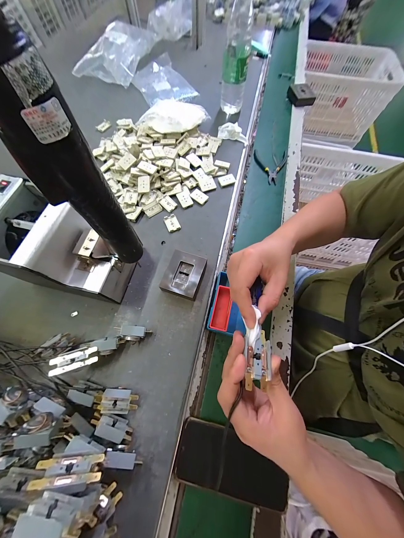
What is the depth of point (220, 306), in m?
0.35
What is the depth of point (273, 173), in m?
0.52
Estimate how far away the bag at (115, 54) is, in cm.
61.1
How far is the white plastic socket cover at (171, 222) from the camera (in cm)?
41.5
